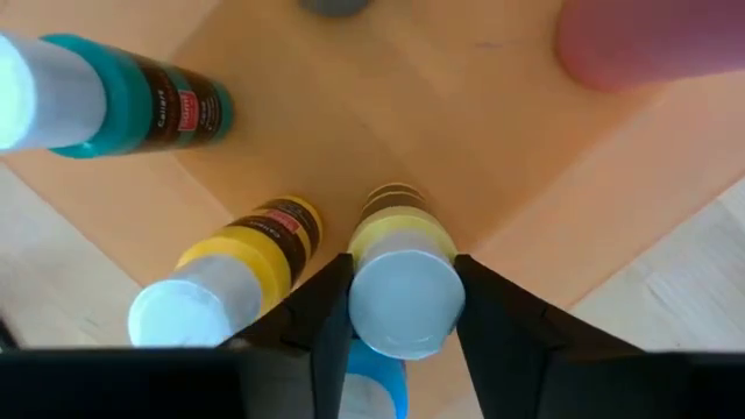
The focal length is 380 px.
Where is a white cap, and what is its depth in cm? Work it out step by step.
Position in the image: (52, 97)
Edge pixels: (53, 45), (53, 147)
Apparent size = 147 - 45 = 102 px
Physical size: about 2.3 cm
Depth = focal length * physical size / apparent size = 380 * 2.3 / 102 = 8.6 cm
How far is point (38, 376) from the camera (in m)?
0.03
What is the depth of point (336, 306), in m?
0.08
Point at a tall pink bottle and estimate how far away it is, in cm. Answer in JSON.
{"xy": [634, 42], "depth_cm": 12.2}
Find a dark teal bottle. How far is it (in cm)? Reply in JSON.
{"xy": [169, 106], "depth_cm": 12.2}
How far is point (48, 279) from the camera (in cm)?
20.0
